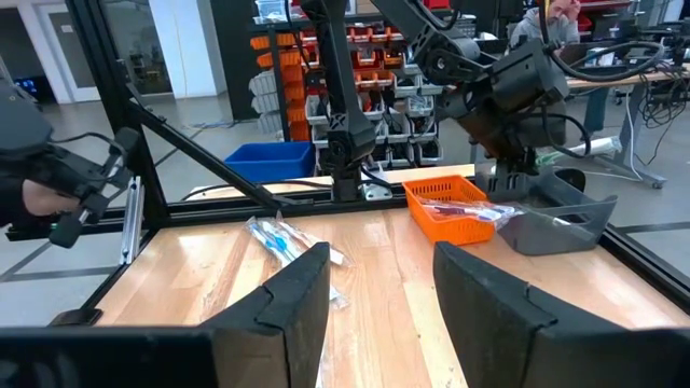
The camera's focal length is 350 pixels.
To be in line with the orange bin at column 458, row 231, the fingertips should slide six inches right.
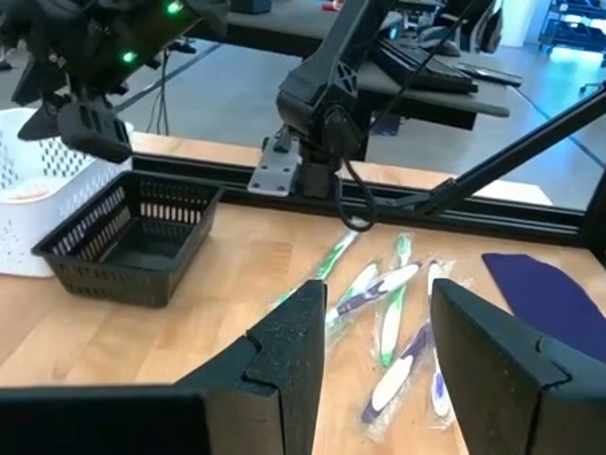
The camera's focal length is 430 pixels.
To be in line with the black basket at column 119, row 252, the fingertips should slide nine inches left.
